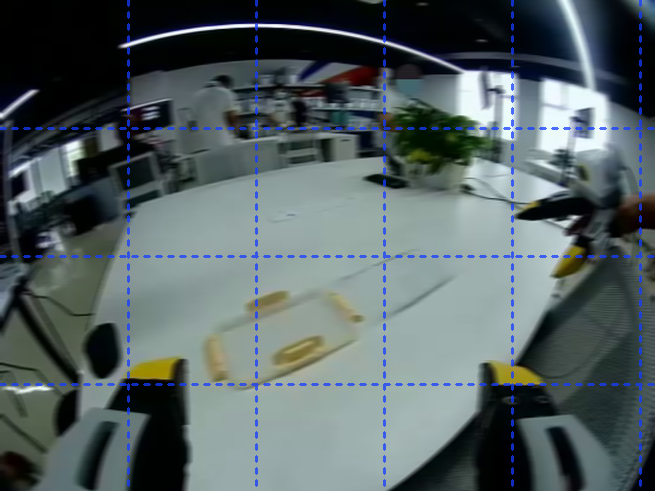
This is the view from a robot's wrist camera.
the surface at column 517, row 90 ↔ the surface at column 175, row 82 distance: 25 ft
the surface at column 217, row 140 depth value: 8 ft
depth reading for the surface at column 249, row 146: 4 ft
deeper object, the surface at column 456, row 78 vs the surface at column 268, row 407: the surface at column 456, row 78
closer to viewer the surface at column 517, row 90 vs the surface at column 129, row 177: the surface at column 129, row 177
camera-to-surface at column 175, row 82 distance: 14 ft
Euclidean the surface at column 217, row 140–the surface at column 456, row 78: 20 ft
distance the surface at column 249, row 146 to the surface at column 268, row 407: 4 ft
